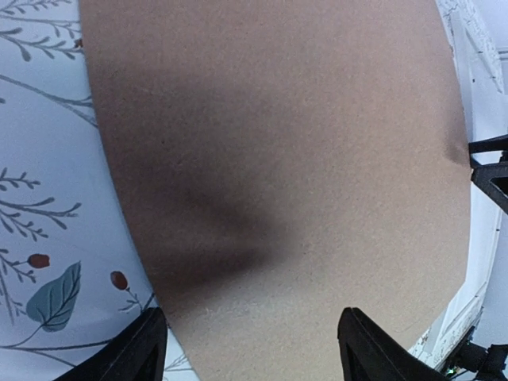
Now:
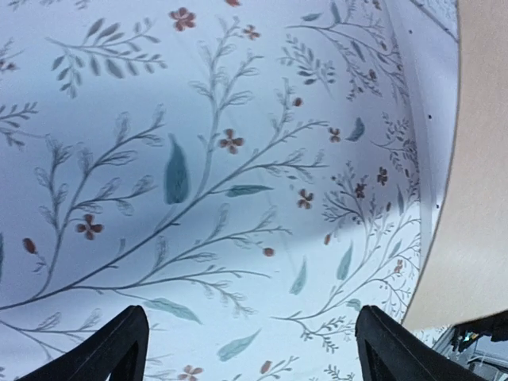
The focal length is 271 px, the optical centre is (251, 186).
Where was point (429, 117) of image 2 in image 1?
hidden
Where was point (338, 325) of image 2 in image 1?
hidden
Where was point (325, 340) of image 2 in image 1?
hidden
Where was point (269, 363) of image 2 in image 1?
out of view
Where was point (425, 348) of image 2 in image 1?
on the gripper
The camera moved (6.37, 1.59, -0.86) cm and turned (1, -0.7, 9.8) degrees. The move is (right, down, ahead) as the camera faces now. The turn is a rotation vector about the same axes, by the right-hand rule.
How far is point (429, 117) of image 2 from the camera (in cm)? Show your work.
Same point in image 1: hidden, so can't triangulate
Depth by eye ≈ 28.1 cm
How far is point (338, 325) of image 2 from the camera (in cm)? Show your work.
Same point in image 1: hidden, so can't triangulate
Depth by eye ≈ 19.2 cm
